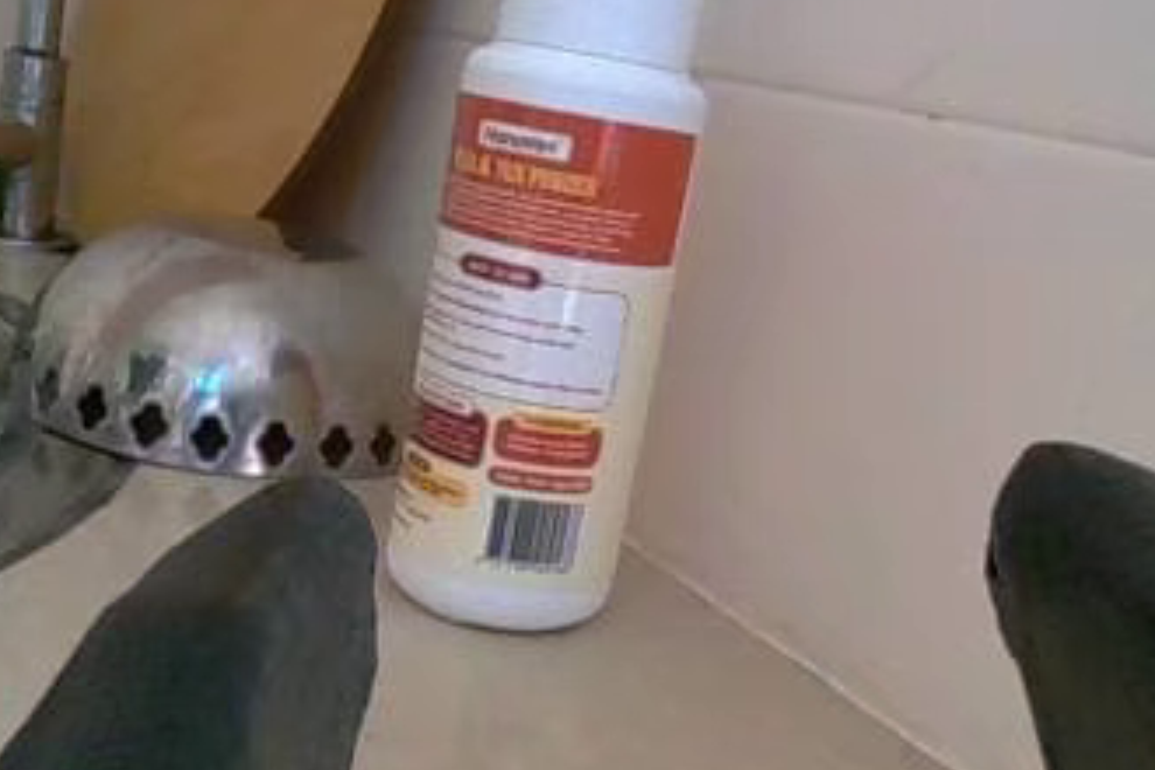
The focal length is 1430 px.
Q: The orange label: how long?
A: 9.3 centimeters
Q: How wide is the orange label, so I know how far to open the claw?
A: 4.7 centimeters
